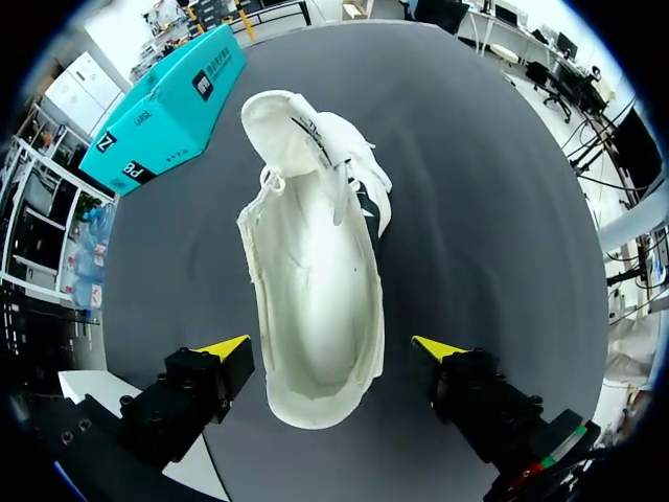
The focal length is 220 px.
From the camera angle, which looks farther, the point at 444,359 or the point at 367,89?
the point at 367,89

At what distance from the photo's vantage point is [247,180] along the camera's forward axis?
261 mm

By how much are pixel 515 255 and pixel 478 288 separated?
0.07m

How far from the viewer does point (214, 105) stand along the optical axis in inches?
12.01

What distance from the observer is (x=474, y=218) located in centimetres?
20.7

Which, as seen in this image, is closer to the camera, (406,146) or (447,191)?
(447,191)

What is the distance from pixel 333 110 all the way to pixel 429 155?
0.15 metres

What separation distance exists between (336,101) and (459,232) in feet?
0.86

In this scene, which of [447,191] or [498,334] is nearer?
[498,334]

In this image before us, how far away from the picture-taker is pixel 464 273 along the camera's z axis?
0.20 m

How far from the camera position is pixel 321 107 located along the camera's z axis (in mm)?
282

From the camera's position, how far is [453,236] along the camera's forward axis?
0.21 meters

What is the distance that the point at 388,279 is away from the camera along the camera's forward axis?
0.20m

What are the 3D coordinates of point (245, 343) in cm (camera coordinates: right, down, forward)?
(-4.2, 4.2, 9.5)

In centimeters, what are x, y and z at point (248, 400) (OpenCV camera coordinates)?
(-9.2, 15.7, 19.1)

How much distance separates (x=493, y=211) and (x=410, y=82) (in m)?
0.27

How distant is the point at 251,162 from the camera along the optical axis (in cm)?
26.9

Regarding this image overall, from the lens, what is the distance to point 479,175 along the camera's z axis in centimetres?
21.9

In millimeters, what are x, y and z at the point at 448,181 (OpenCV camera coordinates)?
(136, -88, 222)

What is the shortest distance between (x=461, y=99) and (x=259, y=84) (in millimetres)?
391

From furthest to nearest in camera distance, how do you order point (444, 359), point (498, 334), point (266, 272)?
point (498, 334), point (266, 272), point (444, 359)

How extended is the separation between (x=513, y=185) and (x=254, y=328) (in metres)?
0.36

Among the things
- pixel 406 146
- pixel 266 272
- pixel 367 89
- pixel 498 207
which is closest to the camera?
pixel 266 272
